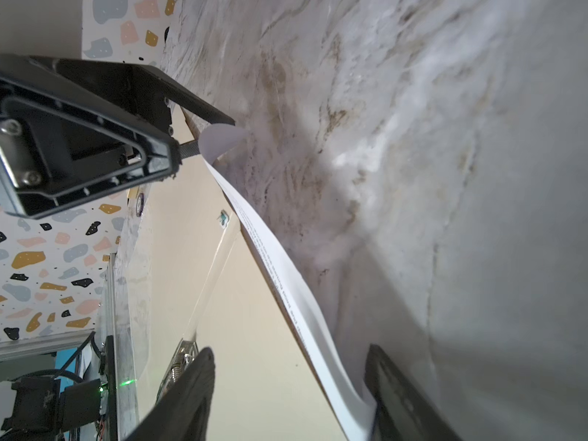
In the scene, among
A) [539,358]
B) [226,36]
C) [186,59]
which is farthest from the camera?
[186,59]

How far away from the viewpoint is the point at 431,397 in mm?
82

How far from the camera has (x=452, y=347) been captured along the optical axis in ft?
0.260

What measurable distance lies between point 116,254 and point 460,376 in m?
0.750

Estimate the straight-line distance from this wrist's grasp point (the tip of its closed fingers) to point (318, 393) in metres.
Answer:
0.034

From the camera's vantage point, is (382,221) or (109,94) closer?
(382,221)

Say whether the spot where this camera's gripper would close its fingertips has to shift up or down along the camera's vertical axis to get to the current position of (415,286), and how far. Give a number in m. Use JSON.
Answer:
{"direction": "up", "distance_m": 0.028}

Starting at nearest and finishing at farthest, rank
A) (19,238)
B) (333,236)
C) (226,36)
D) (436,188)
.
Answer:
1. (436,188)
2. (333,236)
3. (226,36)
4. (19,238)

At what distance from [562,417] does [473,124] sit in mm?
77

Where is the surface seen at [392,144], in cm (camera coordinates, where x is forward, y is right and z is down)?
(10.1, 4.0, -2.9)

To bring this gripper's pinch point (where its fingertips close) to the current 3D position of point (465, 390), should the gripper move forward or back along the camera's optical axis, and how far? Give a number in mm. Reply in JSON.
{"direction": "back", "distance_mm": 19}

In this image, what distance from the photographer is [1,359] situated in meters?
0.618

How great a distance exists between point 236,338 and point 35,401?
0.446 metres

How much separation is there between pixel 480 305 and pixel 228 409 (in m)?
0.166

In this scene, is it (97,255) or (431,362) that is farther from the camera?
(97,255)

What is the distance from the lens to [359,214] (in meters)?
0.108

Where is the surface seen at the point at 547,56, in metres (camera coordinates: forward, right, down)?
(0.070, 0.071, -0.043)

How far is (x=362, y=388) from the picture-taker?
0.323 ft

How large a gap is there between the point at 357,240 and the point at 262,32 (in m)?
0.166

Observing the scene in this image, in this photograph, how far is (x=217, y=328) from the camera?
189 mm

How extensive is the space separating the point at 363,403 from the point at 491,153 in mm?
91

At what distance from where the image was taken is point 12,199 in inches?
4.48

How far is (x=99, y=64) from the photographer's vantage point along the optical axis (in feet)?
0.476

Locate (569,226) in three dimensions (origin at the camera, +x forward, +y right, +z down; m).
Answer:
(0.064, 0.070, 0.001)

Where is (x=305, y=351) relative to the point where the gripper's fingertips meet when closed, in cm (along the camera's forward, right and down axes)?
(2.7, 0.8, 1.0)

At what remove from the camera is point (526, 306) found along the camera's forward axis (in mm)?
68

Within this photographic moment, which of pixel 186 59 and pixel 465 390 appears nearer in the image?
pixel 465 390
